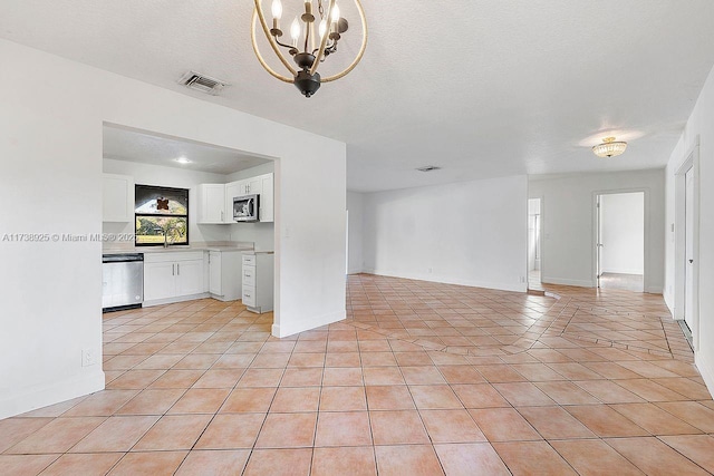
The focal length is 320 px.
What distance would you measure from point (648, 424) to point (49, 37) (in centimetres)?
429

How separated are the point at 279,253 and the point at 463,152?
2914mm

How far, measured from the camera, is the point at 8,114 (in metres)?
1.96

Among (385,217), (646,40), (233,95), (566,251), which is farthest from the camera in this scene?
(385,217)

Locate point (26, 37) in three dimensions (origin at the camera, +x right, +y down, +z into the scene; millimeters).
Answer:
(-1977, -1200, 1928)

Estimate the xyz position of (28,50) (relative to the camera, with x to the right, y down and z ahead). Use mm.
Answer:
(-2069, -1180, 2031)

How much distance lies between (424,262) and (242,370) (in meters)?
5.74

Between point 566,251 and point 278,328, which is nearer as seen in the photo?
point 278,328

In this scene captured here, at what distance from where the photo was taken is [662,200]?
19.1ft

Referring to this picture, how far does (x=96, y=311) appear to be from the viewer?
90.8 inches

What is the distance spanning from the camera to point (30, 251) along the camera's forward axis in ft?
6.70

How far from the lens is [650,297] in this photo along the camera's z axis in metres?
5.60

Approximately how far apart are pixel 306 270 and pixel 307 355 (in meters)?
1.03

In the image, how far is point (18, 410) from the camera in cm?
200

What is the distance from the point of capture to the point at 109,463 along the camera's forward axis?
161 centimetres

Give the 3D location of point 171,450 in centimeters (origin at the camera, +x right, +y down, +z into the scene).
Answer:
(-98, 113, 171)

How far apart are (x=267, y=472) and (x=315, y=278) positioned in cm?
238

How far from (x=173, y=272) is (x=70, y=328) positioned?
3030 millimetres

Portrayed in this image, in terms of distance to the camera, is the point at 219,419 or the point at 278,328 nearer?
the point at 219,419

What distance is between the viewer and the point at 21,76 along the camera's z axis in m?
2.02

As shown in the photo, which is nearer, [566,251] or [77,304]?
[77,304]

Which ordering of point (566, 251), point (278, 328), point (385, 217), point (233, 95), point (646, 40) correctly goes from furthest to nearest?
point (385, 217)
point (566, 251)
point (278, 328)
point (233, 95)
point (646, 40)

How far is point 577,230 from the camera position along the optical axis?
668cm
